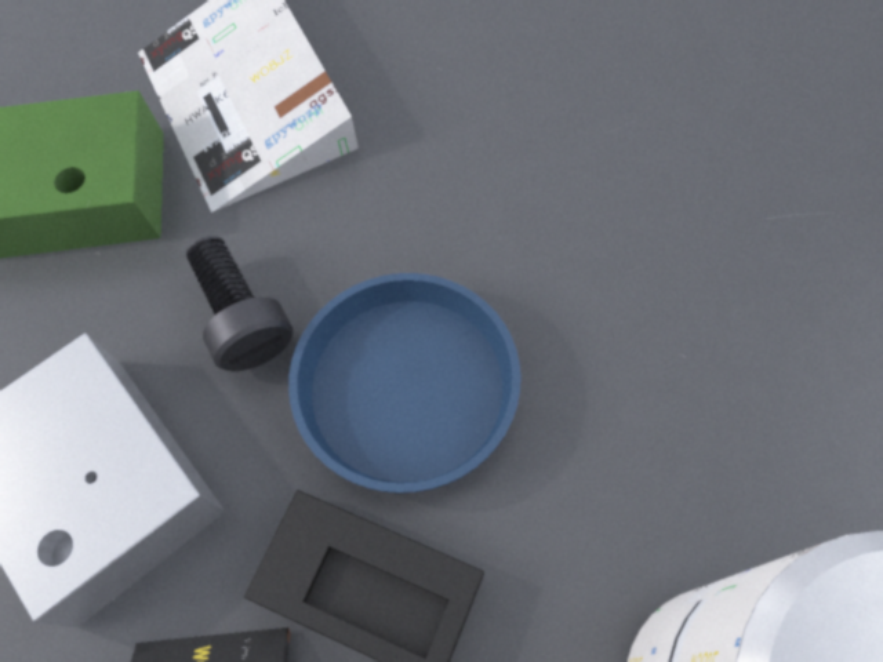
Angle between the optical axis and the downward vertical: 23 deg
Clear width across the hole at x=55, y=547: 1.1 cm
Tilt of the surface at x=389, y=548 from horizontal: 0 deg
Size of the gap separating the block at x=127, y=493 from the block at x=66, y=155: 5.2 cm
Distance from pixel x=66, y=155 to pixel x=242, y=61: 8.4 cm
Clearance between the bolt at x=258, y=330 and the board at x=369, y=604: 5.2 cm
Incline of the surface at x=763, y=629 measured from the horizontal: 45 deg
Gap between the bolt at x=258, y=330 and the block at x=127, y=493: 2.8 cm
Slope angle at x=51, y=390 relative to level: 0 deg
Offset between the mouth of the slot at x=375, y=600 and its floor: 0.5 cm
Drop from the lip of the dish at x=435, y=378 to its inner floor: 1.2 cm
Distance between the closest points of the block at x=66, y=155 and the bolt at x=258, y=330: 2.5 cm
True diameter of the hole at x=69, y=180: 1.2 cm
